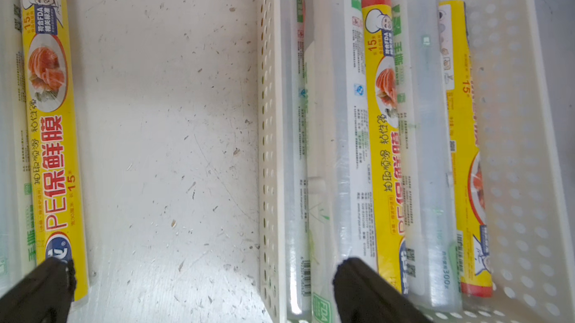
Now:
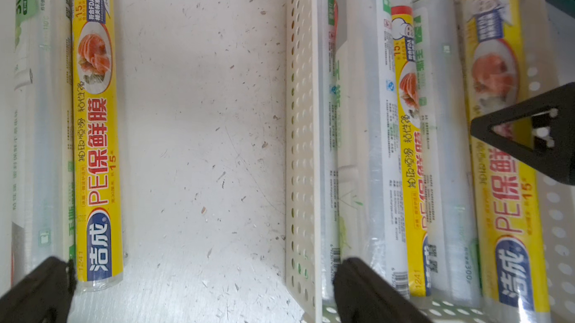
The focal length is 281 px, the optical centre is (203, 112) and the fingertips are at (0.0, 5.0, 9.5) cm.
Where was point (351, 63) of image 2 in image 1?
[318, 66]
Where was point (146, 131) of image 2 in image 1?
[109, 144]
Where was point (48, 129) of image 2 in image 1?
out of view
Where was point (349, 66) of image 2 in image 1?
[316, 70]
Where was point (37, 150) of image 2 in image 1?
out of view
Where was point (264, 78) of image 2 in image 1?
[234, 80]
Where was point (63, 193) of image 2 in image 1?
[20, 219]
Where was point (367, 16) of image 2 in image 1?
[335, 14]
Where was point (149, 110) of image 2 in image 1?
[112, 122]
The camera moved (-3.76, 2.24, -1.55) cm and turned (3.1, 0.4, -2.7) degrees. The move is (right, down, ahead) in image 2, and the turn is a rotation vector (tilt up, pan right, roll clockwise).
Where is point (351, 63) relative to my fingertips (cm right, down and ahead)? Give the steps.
Same point in image 1: (318, 66)
Lens distortion: small
With the camera's turn undone = (318, 66) rotated by (-3.1, -0.4, 2.7) degrees = (317, 87)
Disparity in x = 317 - 351 = -34 px
Pixels from centre = 317 - 203 = 114 px
Depth = (focal length · move right - pixels from centre · move ahead) / disparity = (281 · (-3.76) - 114 · (-1.55)) / (-34) = (-1056.56 - (-176.7)) / (-34) = -879.86 / (-34) = 25.9 cm
Right of the camera ≈ 13.6 cm
Down from the camera ≈ -4.3 cm
Offset = (right, down, depth) - fingertips = (13.6, -4.3, 25.9) - (0.0, 5.0, 9.5) = (13.6, -9.3, 16.4) cm
If I closed now, would that point be between the fingertips? no
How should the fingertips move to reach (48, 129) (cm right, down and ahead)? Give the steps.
Same point in image 1: out of view, so can't triangulate
Depth ≈ 24.6 cm
Right of the camera ≈ -13.7 cm
Down from the camera ≈ 1.4 cm
Offset = (right, down, depth) - fingertips = (-13.7, 1.4, 24.6) - (0.0, 5.0, 9.5) = (-13.7, -3.6, 15.1) cm
If I closed now, would that point be between the fingertips? no
